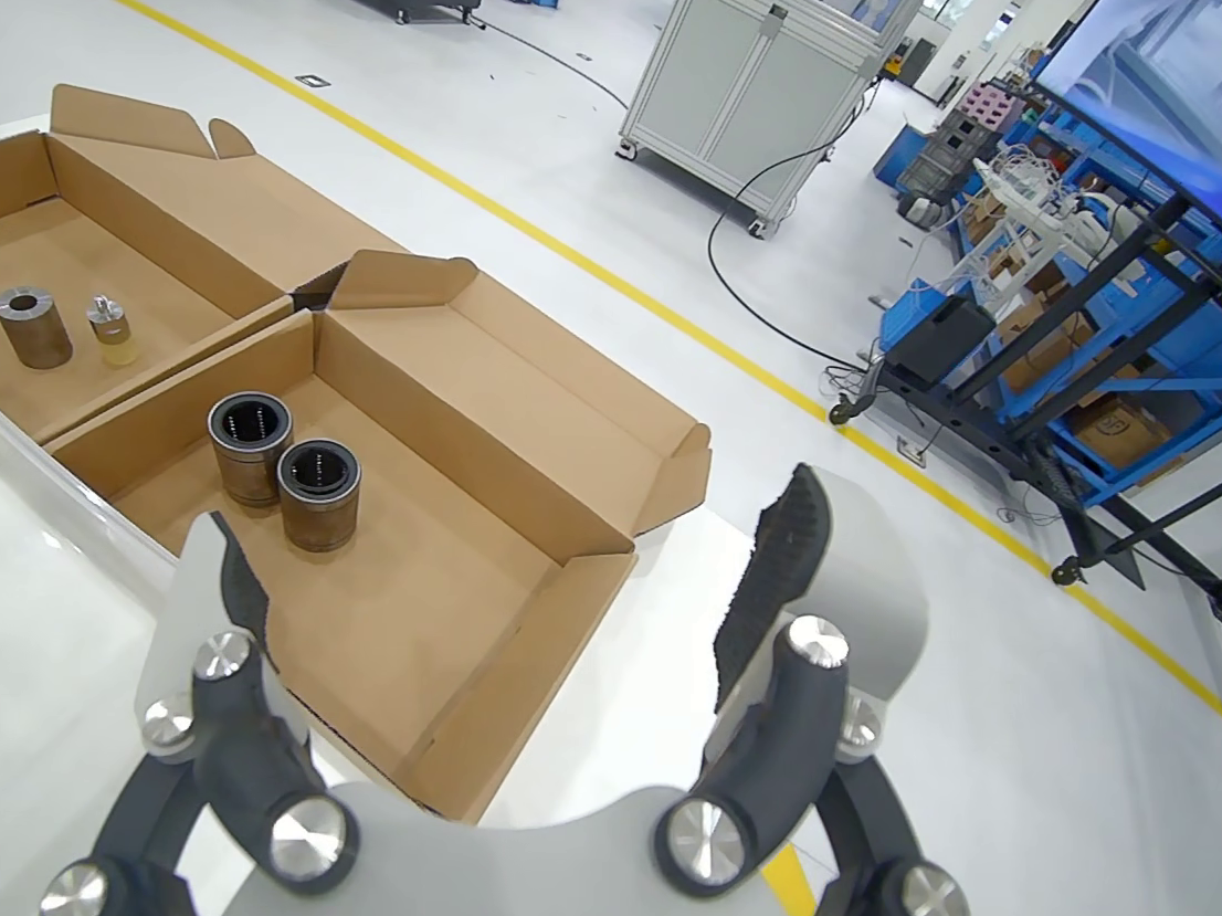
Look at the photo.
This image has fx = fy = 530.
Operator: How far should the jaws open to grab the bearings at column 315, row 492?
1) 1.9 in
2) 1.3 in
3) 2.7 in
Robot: 1
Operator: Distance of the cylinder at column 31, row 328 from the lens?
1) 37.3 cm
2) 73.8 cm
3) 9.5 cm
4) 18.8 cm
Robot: 1
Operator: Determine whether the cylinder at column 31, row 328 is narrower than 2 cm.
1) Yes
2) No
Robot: 2
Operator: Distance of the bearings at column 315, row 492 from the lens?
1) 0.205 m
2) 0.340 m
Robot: 2
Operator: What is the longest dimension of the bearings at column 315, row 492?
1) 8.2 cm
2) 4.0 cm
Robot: 1
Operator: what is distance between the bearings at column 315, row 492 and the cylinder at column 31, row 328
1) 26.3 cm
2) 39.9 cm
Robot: 1
